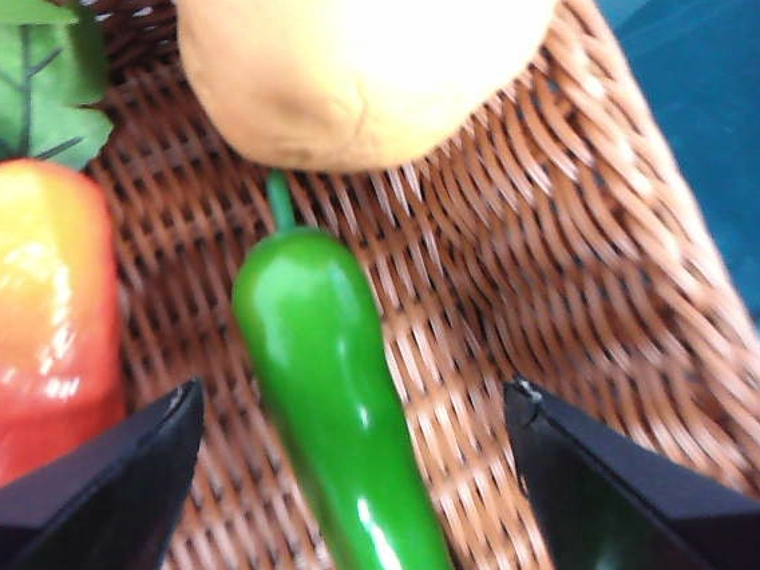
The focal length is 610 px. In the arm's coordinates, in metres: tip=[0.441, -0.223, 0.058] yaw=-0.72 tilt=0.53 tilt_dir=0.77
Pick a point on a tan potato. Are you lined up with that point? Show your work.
Tan potato: pixel (360, 47)
Spot straight below the gripper: (356, 397)
Error right in the picture ≈ -0.001 m
Error up in the picture ≈ 0.062 m
Picture right, in the arm's axes = (cos(yaw), sin(yaw)) = (cos(-0.72), sin(-0.72)) = (0.752, -0.659)
Picture up, in the arm's axes = (-sin(yaw), cos(yaw)) = (0.659, 0.752)
Move = error right · picture right + error up · picture up = -0.001 · (0.752, -0.659) + 0.062 · (0.659, 0.752) = (0.040, 0.047) m
New position = tip + move = (0.441, -0.223) + (0.040, 0.047) = (0.481, -0.176) m
Distance to move = √(0.040² + 0.047²) = 0.062 m
Lined up (within 0.02 m)? 0.062 ≥ 0.02, so no
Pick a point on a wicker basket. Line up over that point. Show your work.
Wicker basket: pixel (547, 289)
Spot straight below the gripper: (356, 397)
Error right in the picture ≈ 0.047 m
Error up in the picture ≈ 0.025 m
Picture right, in the arm's axes = (cos(yaw), sin(yaw)) = (cos(-0.72), sin(-0.72)) = (0.752, -0.659)
Picture up, in the arm's axes = (-sin(yaw), cos(yaw)) = (0.659, 0.752)
Move = error right · picture right + error up · picture up = 0.047 · (0.752, -0.659) + 0.025 · (0.659, 0.752) = (0.052, -0.012) m
New position = tip + move = (0.441, -0.223) + (0.052, -0.012) = (0.493, -0.235) m
Distance to move = √(0.052² + (-0.012)²) = 0.053 m
Lined up to begin with (within 0.02 m)? 0.053 ≥ 0.02, so no
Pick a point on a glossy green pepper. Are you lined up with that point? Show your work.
Glossy green pepper: pixel (327, 402)
Spot straight below the gripper: (356, 397)
Error right in the picture ≈ -0.007 m
Error up in the picture ≈ -0.001 m
Picture right, in the arm's axes = (cos(yaw), sin(yaw)) = (cos(-0.72), sin(-0.72)) = (0.752, -0.659)
Picture up, in the arm's axes = (-sin(yaw), cos(yaw)) = (0.659, 0.752)
Move = error right · picture right + error up · picture up = -0.007 · (0.752, -0.659) + (-0.001) · (0.659, 0.752) = (-0.006, 0.004) m
New position = tip + move = (0.441, -0.223) + (-0.006, 0.004) = (0.435, -0.219) m
Distance to move = √((-0.006)² + 0.004²) = 0.007 m
Lined up (within 0.02 m)? 0.007 < 0.02, so yes
